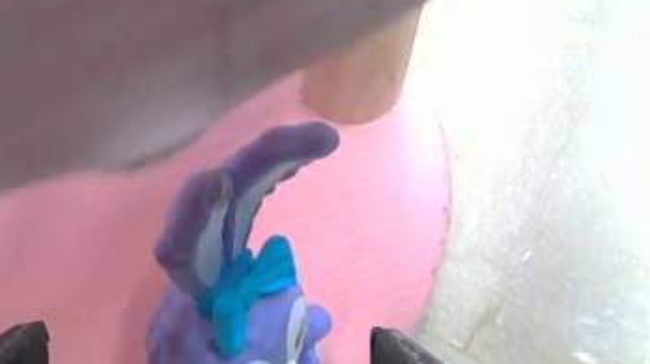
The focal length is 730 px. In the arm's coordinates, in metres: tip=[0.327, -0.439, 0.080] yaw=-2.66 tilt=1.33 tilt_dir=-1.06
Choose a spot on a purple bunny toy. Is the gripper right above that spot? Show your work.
Purple bunny toy: pixel (232, 329)
Going straight down, the gripper lands at: (207, 344)
Offset right in the picture ≈ 0.007 m
Offset up in the picture ≈ -0.005 m, after correcting for the viewing angle (in raw pixels, the point is above the landing spot)
Picture right, in the arm's axes = (cos(yaw), sin(yaw)) = (cos(-2.66), sin(-2.66)) = (-0.886, -0.463)
Picture up, in the arm's axes = (-sin(yaw), cos(yaw)) = (0.463, -0.886)
Move = offset right · picture right + offset up · picture up = 0.007 · (-0.886, -0.463) + (-0.005) · (0.463, -0.886) = (-0.009, 0.001) m
New position = tip + move = (0.327, -0.439) + (-0.009, 0.001) = (0.318, -0.438) m
Distance to move = √((-0.009)² + 0.001²) = 0.009 m
Lined up (within 0.02 m)? 0.009 < 0.02, so yes
